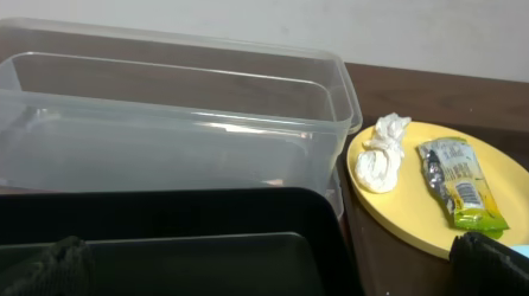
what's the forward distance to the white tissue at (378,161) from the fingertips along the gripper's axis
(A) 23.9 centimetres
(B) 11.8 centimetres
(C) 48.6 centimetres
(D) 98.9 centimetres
A
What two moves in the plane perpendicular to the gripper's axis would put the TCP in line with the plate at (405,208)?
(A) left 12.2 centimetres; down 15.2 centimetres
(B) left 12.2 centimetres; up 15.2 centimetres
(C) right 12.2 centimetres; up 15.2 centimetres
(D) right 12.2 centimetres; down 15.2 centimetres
D
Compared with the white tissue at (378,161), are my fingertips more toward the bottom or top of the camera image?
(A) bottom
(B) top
A
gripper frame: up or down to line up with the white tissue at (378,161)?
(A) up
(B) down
B
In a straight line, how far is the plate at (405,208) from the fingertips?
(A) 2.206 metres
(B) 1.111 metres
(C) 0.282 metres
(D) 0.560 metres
C
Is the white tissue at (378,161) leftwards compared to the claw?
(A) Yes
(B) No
B
